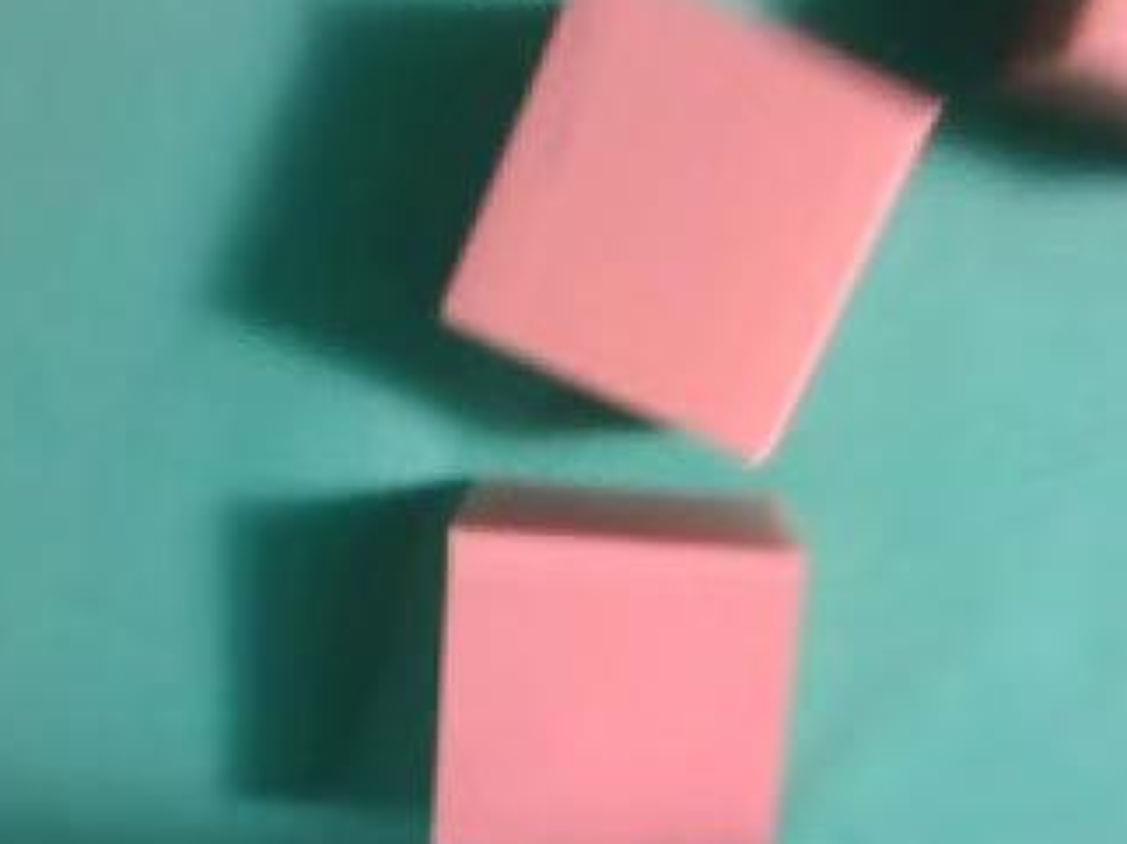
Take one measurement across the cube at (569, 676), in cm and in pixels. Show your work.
True size ≈ 3.3 cm
Edges: (437, 666), (793, 694)
Size in pixels = sqrt((793 - 437)^2 + (694 - 666)^2) = 357 px
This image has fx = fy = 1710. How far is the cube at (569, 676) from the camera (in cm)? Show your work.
Distance = focal length * true size / size in pixels = 1710 * 3.3 / 357 = 15.8 cm
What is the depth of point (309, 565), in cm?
18.4
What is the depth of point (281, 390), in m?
0.180
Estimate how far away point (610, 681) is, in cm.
15.8
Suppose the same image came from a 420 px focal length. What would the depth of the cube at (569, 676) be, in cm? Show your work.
Distance = focal length * true size / size in pixels = 420 * 3.3 / 357 = 3.9 cm
